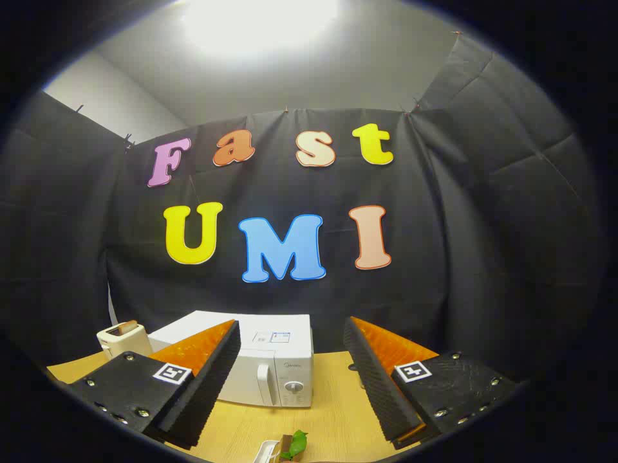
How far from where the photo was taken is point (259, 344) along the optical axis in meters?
0.39

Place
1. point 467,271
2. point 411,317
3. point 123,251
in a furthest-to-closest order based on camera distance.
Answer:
point 123,251 > point 411,317 > point 467,271

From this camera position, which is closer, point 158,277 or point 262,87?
point 158,277

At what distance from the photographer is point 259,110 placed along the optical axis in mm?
1986

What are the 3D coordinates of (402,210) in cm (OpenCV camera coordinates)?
(38.7, -10.2, 81.3)

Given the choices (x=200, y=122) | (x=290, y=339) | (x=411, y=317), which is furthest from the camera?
(x=200, y=122)

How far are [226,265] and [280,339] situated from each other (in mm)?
480

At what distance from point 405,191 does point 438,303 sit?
54.9 centimetres

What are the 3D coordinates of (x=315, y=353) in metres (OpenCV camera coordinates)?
(0.037, 0.576, 0.734)

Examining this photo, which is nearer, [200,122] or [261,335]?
[261,335]

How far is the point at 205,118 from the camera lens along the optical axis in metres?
1.98

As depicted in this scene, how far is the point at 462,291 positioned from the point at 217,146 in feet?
4.21

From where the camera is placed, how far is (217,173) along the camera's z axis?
874mm

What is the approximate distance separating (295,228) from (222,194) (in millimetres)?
370

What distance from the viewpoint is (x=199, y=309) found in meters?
0.77

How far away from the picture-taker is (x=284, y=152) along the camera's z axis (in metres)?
0.88

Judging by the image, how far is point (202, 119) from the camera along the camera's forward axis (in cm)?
197.4

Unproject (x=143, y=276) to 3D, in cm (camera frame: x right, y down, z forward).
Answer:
(-80.7, 24.5, 78.0)

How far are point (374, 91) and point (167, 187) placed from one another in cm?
219.0

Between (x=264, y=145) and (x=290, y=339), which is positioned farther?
(x=264, y=145)

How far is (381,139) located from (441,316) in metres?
0.94

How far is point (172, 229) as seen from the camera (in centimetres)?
82.6

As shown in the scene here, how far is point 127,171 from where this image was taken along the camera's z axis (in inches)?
34.33
